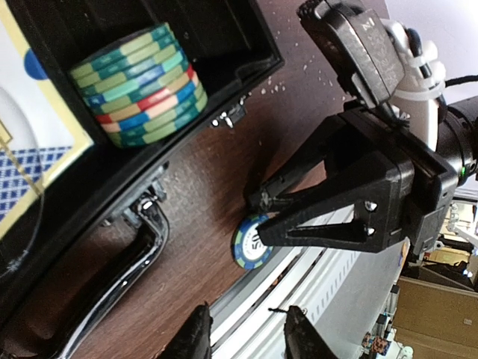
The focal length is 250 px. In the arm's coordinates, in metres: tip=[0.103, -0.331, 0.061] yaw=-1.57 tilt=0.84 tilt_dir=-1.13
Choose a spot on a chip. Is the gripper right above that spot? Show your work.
Chip: pixel (251, 253)
Spot straight below the gripper: (179, 274)
Offset right in the picture ≈ 0.054 m
Offset up in the picture ≈ 0.000 m
Picture right, in the arm's axes = (cos(yaw), sin(yaw)) = (cos(-1.57), sin(-1.57)) = (0.001, -1.000)
Picture up, in the arm's axes = (-sin(yaw), cos(yaw)) = (1.000, 0.001)
Move = offset right · picture right + offset up · picture up = 0.054 · (0.001, -1.000) + 0.000 · (1.000, 0.001) = (0.000, -0.054) m
New position = tip + move = (0.103, -0.331) + (0.000, -0.054) = (0.103, -0.385) m
Distance to move = √(0.000² + (-0.054)²) = 0.054 m
Lined up (within 0.02 m)? 0.054 ≥ 0.02, so no
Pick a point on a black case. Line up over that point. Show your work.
Black case: pixel (222, 35)
Spot straight below the gripper: (179, 274)
Offset right in the picture ≈ 0.014 m
Offset up in the picture ≈ 0.129 m
Picture right, in the arm's axes = (cos(yaw), sin(yaw)) = (cos(-1.57), sin(-1.57)) = (0.001, -1.000)
Picture up, in the arm's axes = (-sin(yaw), cos(yaw)) = (1.000, 0.001)
Move = offset right · picture right + offset up · picture up = 0.014 · (0.001, -1.000) + 0.129 · (1.000, 0.001) = (0.129, -0.014) m
New position = tip + move = (0.103, -0.331) + (0.129, -0.014) = (0.232, -0.345) m
Distance to move = √(0.129² + (-0.014)²) = 0.130 m
Already lined up (within 0.02 m)? 0.130 ≥ 0.02, so no
